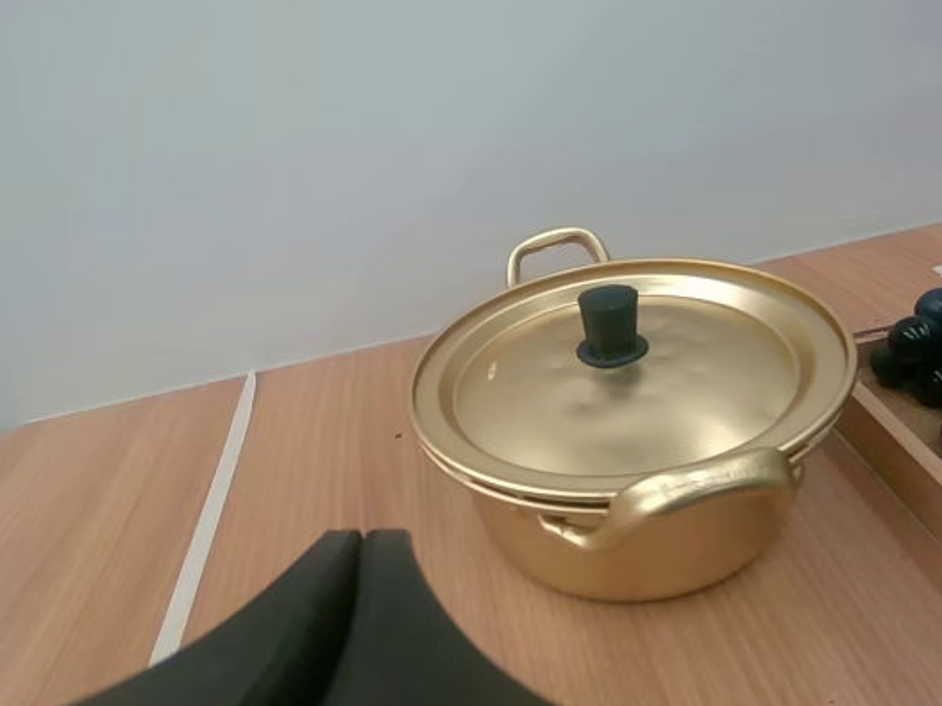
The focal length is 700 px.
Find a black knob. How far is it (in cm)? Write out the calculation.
Location: (610, 344)
Edges: (613, 285), (613, 367)
Span in pixels = 367 - 285 = 82 px
Physical span ~ 3.2 cm
Distance = focal length * physical span / span in pixels = 700 * 3.2 / 82 = 27.3 cm
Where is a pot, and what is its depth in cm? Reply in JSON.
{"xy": [626, 411], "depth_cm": 24.9}
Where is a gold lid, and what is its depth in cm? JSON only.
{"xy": [746, 367], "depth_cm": 25.9}
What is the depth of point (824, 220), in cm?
46.8
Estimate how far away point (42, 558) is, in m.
0.377
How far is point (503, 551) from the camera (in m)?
0.293
